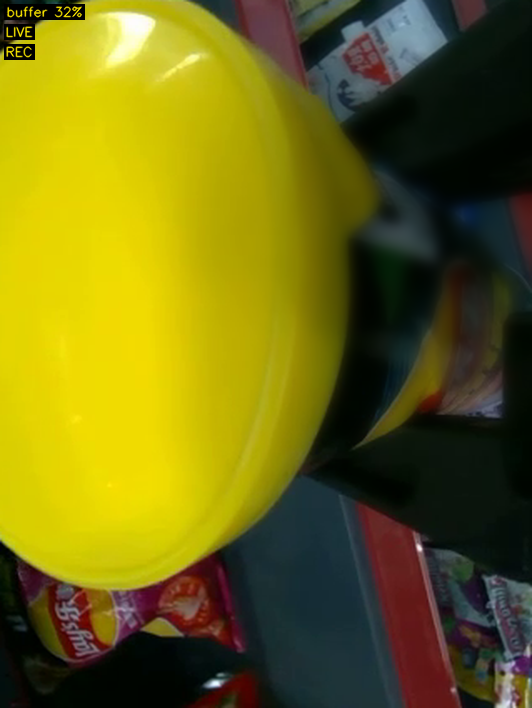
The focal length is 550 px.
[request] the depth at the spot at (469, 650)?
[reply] 758 mm
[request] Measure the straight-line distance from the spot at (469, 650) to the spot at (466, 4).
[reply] 874 mm
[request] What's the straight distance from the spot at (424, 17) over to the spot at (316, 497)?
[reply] 643 mm
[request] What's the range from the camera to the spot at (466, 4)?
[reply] 684 mm
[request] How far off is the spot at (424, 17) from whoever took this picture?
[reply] 693 mm
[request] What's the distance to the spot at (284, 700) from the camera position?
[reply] 447 mm
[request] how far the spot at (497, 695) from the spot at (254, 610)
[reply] 487 mm
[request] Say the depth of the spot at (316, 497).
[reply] 380 mm
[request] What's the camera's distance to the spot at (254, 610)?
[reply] 458 mm
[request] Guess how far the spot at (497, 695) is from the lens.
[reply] 722 mm
